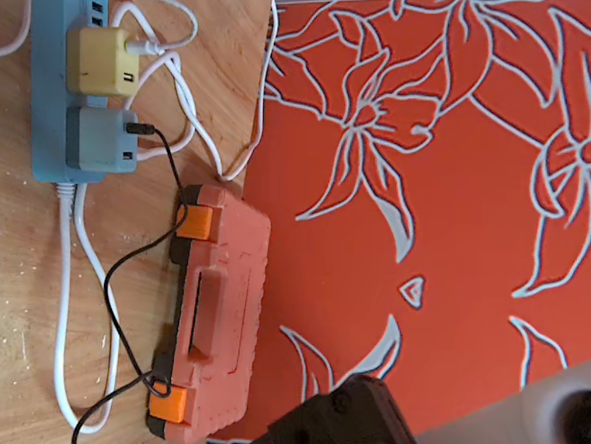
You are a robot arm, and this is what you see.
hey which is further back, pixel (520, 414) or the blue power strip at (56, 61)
The blue power strip at (56, 61)

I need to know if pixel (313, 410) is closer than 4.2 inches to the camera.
No

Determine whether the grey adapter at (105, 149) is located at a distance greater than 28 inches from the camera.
No

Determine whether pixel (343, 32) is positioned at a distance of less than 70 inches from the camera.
Yes

